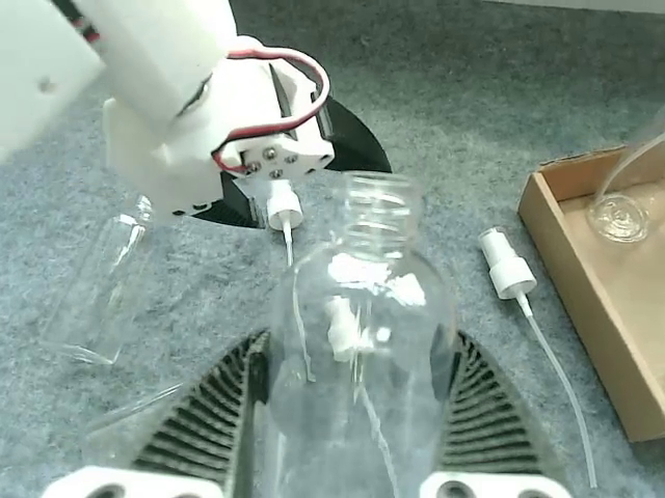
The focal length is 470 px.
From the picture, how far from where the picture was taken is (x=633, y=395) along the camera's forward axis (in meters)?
0.231

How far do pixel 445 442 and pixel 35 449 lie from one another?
0.849 ft

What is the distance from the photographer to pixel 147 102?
0.157 metres

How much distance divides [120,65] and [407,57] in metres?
0.291

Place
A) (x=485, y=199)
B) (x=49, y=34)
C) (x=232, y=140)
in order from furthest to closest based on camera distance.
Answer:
(x=485, y=199), (x=232, y=140), (x=49, y=34)

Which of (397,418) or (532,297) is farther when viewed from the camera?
(532,297)

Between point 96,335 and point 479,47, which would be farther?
point 479,47

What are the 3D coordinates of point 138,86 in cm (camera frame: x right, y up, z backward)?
(-6.6, 5.3, -15.2)

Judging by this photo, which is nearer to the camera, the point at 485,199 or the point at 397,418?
the point at 397,418

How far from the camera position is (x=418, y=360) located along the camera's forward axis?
0.407 feet

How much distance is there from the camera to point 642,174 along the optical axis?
30.8cm

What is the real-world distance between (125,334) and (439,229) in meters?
0.210

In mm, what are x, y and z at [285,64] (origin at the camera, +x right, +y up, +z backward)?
(-24, 74, -188)

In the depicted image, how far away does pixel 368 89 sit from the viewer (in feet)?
1.230

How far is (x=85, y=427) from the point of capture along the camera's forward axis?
26.5 centimetres

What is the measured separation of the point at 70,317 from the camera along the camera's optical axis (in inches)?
11.71

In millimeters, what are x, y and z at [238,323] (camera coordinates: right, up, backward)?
(-66, -45, -289)

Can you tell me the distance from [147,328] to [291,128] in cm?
18.2

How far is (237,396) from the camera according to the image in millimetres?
115

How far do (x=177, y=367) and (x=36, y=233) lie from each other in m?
0.150

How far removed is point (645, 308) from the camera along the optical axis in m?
0.276

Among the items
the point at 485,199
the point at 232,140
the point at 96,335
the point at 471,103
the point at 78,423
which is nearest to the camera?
the point at 232,140

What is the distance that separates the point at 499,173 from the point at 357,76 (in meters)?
0.142
